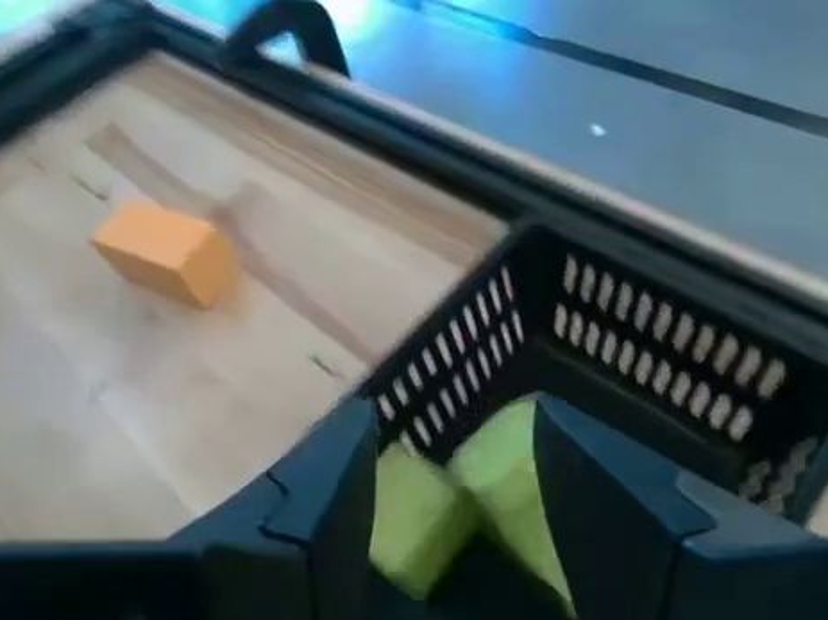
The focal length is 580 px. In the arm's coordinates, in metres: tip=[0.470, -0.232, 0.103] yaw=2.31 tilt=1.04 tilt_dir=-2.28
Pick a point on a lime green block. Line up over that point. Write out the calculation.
Lime green block: at (424, 510)
Going straight down, the gripper lands at: (501, 570)
Offset right in the picture ≈ -0.020 m
Offset up in the picture ≈ 0.010 m
Picture right, in the arm's axes = (cos(yaw), sin(yaw)) = (cos(2.31), sin(2.31)) = (-0.674, 0.739)
Picture up, in the arm's axes = (-sin(yaw), cos(yaw)) = (-0.739, -0.674)
Move = offset right × picture right + offset up × picture up = -0.020 × (-0.674, 0.739) + 0.010 × (-0.739, -0.674) = (0.006, -0.022) m
Target = tip + move = (0.470, -0.232) + (0.006, -0.022) = (0.476, -0.254) m
Length of the move = √(0.006² + (-0.022)²) = 0.023 m
Lined up already (within 0.02 m)? 0.023 ≥ 0.02, so no
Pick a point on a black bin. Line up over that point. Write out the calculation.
Black bin: at (583, 320)
Going straight down, the gripper lands at: (501, 570)
Offset right in the picture ≈ 0.040 m
Offset up in the picture ≈ 0.079 m
Picture right, in the arm's axes = (cos(yaw), sin(yaw)) = (cos(2.31), sin(2.31)) = (-0.674, 0.739)
Picture up, in the arm's axes = (-sin(yaw), cos(yaw)) = (-0.739, -0.674)
Move = offset right × picture right + offset up × picture up = 0.040 × (-0.674, 0.739) + 0.079 × (-0.739, -0.674) = (-0.085, -0.024) m
Target = tip + move = (0.470, -0.232) + (-0.085, -0.024) = (0.385, -0.256) m
Length of the move = √((-0.085)² + (-0.024)²) = 0.088 m
Lined up already (within 0.02 m)? 0.088 ≥ 0.02, so no
